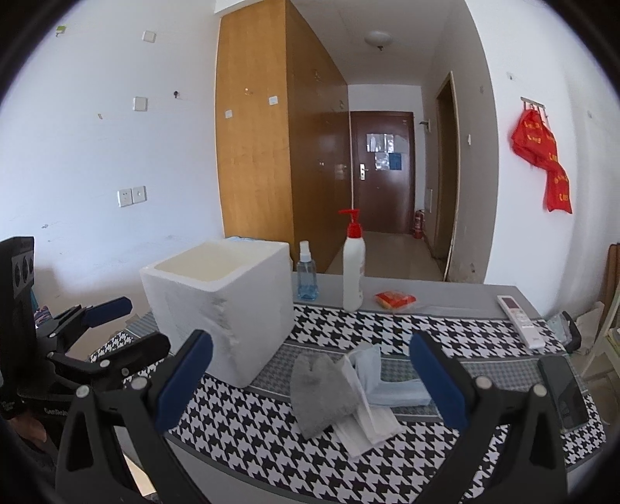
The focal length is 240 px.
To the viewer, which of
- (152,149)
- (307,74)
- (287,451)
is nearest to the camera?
(287,451)

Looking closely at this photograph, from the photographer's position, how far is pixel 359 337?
15.58 inches

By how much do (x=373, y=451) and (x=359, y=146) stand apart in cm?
394.7

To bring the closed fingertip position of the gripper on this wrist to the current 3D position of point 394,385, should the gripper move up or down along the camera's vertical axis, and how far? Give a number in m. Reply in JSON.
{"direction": "down", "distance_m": 0.104}

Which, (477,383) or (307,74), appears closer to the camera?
(477,383)

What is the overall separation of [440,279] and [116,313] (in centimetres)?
250.8

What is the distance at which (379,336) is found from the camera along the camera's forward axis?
39.1cm

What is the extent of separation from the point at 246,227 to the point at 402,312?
57.03 inches

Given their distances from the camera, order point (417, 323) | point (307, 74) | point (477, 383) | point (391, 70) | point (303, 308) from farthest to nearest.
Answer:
point (391, 70)
point (307, 74)
point (303, 308)
point (417, 323)
point (477, 383)

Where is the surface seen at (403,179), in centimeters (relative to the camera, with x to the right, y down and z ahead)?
(150.2, -135.1, 343.6)

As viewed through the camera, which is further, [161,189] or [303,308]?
[161,189]

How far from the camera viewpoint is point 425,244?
3227 millimetres

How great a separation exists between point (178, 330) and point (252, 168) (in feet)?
4.725

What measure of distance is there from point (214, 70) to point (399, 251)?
2895 mm

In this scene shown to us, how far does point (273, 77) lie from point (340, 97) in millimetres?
1891

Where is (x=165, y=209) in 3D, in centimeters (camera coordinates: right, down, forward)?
(-85.7, -32.4, 119.3)

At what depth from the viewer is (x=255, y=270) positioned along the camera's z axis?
292mm

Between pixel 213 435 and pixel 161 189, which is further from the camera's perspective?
pixel 161 189

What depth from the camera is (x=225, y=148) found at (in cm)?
150.1

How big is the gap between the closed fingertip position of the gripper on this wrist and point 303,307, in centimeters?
37.2

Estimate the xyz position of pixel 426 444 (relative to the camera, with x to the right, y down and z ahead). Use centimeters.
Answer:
(13.4, 20.7, 18.8)

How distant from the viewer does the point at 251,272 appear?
0.284 meters

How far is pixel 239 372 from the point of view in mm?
278

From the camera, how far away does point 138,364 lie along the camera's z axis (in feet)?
0.344

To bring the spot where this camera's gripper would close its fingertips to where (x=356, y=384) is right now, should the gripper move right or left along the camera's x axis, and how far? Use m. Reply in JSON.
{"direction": "right", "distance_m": 0.055}

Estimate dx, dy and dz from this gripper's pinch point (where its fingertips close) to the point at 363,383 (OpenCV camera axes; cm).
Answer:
(6.4, 11.1, 13.3)

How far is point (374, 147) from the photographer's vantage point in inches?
133.33
